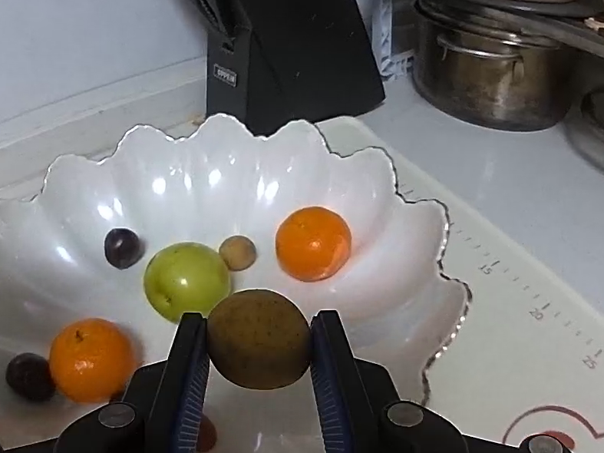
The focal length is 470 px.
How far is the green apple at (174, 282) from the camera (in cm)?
26.7
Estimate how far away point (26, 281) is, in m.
0.28
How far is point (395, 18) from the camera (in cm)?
49.8
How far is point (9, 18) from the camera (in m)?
0.37
